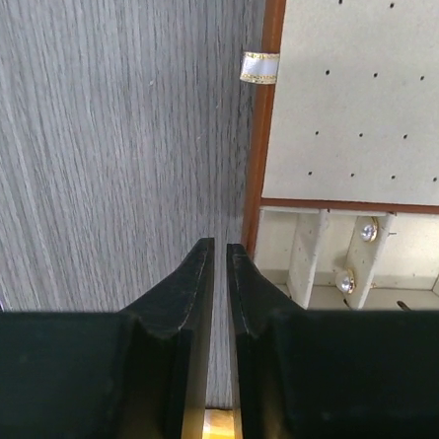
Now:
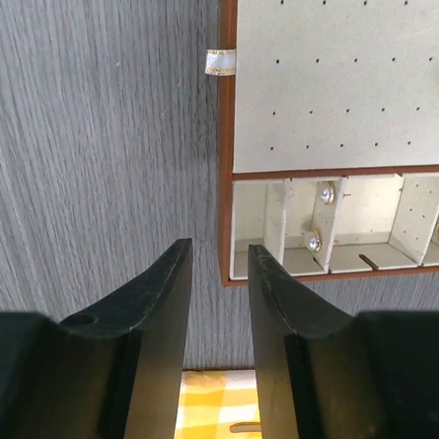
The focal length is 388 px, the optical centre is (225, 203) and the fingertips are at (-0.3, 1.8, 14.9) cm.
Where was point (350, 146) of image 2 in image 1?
[403, 179]
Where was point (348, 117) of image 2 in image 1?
[405, 145]
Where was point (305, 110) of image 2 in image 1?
[354, 133]
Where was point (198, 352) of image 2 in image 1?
[226, 390]
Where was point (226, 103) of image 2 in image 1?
[262, 115]
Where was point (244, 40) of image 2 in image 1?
[290, 44]
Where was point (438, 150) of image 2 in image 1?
out of view
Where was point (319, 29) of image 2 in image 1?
[382, 37]
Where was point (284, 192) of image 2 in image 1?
[319, 224]
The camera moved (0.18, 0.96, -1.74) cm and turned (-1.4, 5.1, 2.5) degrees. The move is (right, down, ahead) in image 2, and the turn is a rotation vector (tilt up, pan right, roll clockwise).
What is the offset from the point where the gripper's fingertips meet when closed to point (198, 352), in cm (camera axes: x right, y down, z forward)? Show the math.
In image 1: (226, 390)
Lens distortion: small
Corrected for the turn = (226, 390) rotated by (1.4, -5.1, -2.5) degrees = (199, 379)
Shift in y = 379 - 352 = 27 px
Pixels from centre = 379 - 203 = 176 px
Depth = (focal length · move down - pixels from centre · move ahead) / shift = (388 · 0.96 - 176 · (-1.74)) / 27 = (372.48 - (-306.24)) / 27 = 678.72 / 27 = 25.1 cm
Right of the camera = (x - centre x) · depth / focal length = (198 - 225) · 25.1 / 388 = -1.7 cm
Down from the camera = (y - centre y) · depth / focal length = (352 - 203) · 25.1 / 388 = 9.6 cm
From the fingertips = (right, down, depth) - fingertips = (-1.7, 9.6, 25.1) - (-0.3, 1.8, 14.9) = (-1.4, 7.8, 10.2) cm
If I closed now, would that point be between the fingertips? no
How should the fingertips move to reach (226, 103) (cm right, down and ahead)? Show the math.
In image 1: (262, 115)
Lens distortion: small
Corrected for the turn = (262, 115) rotated by (1.4, -5.1, -2.5) degrees = (223, 105)
Shift in x = 223 - 226 = -3 px, too small to triangulate
Depth by eye ≈ 14.2 cm
Right of the camera = (x - centre x) · depth / focal length = (226 - 225) · 14.2 / 388 = 0.0 cm
Down from the camera = (y - centre y) · depth / focal length = (103 - 203) · 14.2 / 388 = -3.7 cm
From the fingertips = (right, down, depth) - fingertips = (0.0, -3.7, 14.2) - (-0.3, 1.8, 14.9) = (0.3, -5.5, -0.7) cm
If I closed now, would that point be between the fingertips? no
